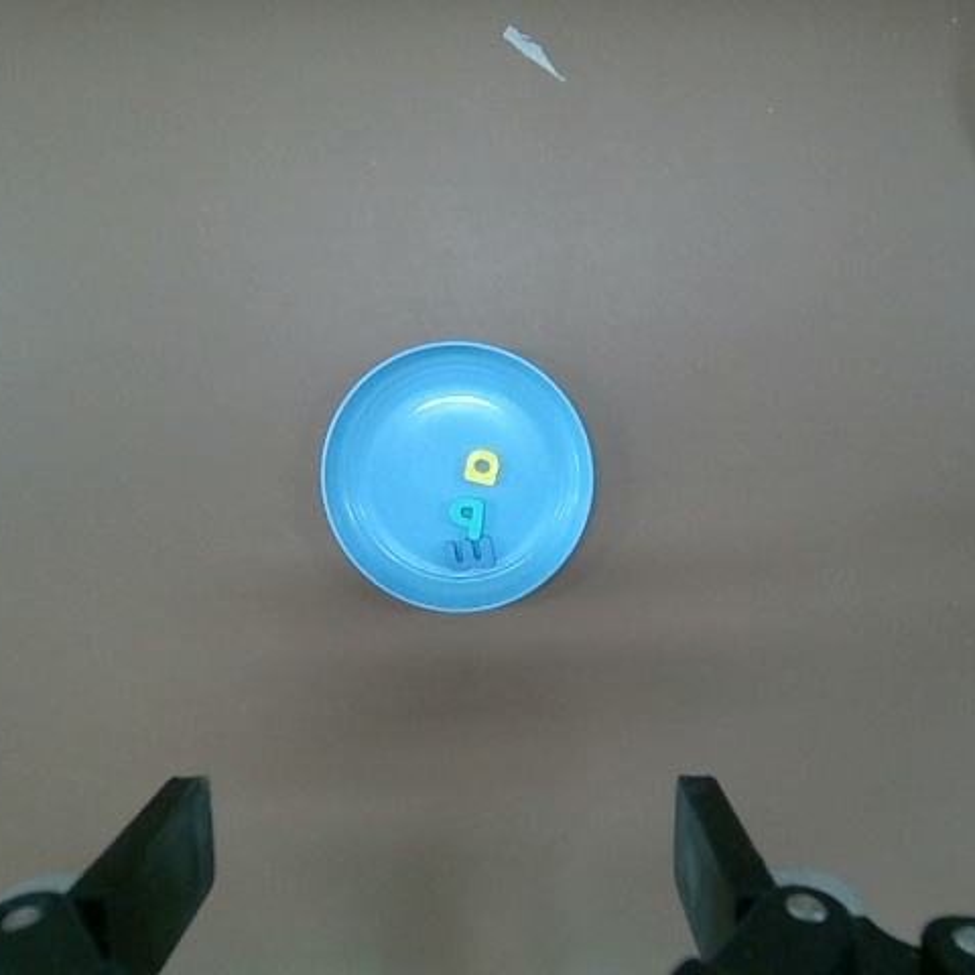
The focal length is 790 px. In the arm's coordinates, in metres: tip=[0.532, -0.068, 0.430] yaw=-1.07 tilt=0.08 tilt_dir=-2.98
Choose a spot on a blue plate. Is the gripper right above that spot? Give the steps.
Blue plate: at (456, 451)
Where the gripper would land: (497, 484)
Error right in the image ~ -0.030 m
Error up in the image ~ 0.024 m
Image right, in the arm's axes = (cos(yaw), sin(yaw)) = (cos(-1.07), sin(-1.07)) = (0.480, -0.877)
Image up, in the arm's axes = (-sin(yaw), cos(yaw)) = (0.877, 0.480)
Move = error right * image right + error up * image up = -0.030 * (0.480, -0.877) + 0.024 * (0.877, 0.480) = (0.007, 0.038) m
Target = tip + move = (0.532, -0.068) + (0.007, 0.038) = (0.539, -0.030) m
Distance to move = sqrt(0.007**2 + 0.038**2) = 0.039 m
Lined up (within 0.02 m)? 0.039 >= 0.02, so no
